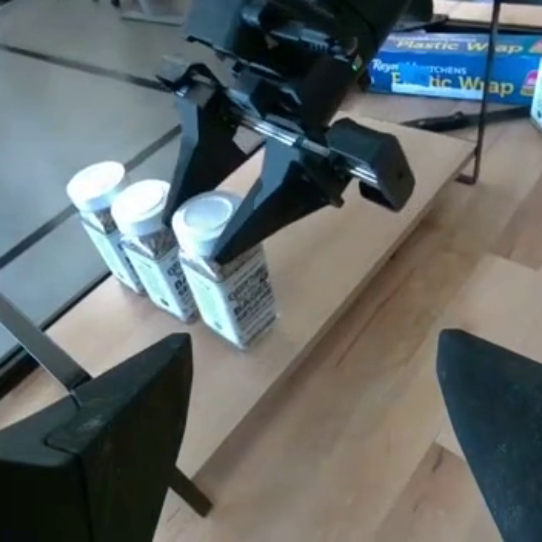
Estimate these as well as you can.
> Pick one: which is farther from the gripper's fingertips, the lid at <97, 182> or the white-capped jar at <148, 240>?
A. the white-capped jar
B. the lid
B
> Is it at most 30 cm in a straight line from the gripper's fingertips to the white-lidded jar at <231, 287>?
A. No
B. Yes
B
